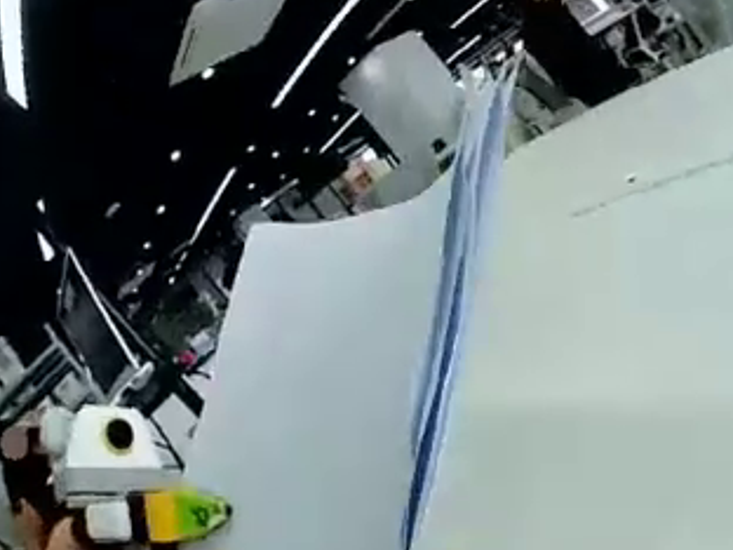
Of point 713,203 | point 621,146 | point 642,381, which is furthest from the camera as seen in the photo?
point 621,146

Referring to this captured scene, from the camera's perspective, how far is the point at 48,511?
26.1cm

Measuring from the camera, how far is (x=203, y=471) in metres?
0.23

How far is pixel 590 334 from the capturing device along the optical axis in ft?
0.78

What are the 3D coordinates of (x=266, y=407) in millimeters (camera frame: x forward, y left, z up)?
(214, 46, -59)

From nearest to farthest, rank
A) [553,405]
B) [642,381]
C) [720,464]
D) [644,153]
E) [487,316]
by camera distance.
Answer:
[720,464] < [642,381] < [553,405] < [487,316] < [644,153]

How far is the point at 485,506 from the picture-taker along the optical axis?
0.18m

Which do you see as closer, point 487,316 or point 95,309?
point 487,316

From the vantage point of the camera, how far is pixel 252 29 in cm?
344.1

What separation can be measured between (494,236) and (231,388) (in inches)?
15.77

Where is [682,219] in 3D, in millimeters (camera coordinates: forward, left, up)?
(272, -201, 43)

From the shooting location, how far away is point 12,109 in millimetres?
621

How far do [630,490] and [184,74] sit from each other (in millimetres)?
3886

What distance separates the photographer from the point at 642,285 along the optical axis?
24.2 centimetres

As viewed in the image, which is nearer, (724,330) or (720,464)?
(720,464)

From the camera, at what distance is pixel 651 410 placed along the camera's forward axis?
0.526 ft

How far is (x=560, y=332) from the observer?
0.26 meters

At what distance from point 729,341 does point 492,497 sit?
0.12 metres

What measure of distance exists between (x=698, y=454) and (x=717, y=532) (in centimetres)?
3.3

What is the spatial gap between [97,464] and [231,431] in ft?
0.42

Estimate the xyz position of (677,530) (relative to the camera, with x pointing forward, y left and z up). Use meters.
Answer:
(0.109, -0.091, -0.071)

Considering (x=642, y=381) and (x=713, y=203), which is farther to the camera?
(x=713, y=203)

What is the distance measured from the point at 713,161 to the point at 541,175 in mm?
365
